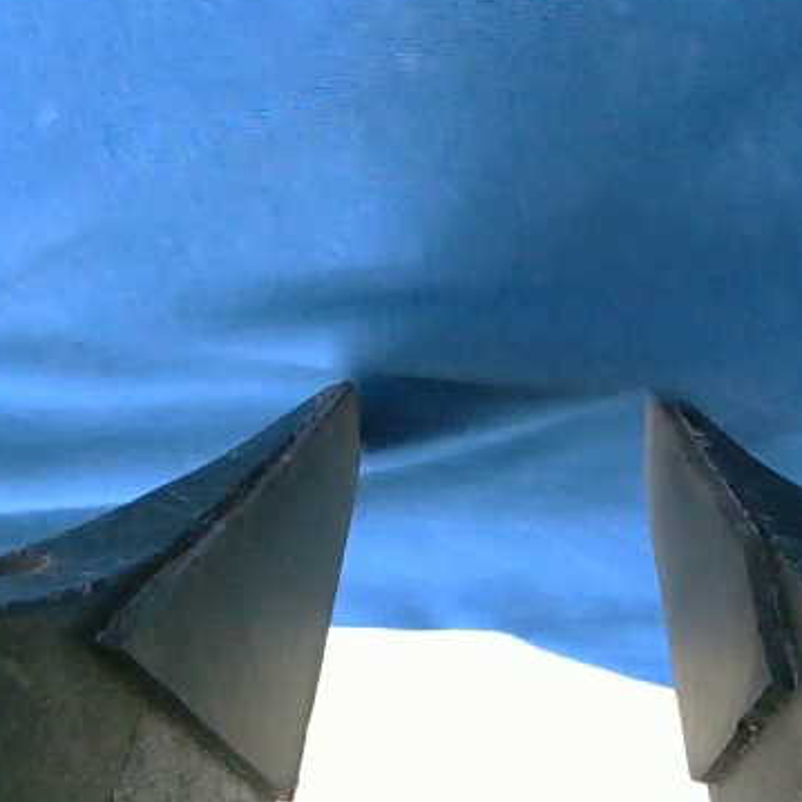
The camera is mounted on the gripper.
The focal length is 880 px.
For the fingertips to be even with the blue cloth at 787,99, the arm must advance 2.4 cm.
Seen from the wrist camera, the blue cloth at 787,99 is offset from the fingertips by 4.3 cm to the right.
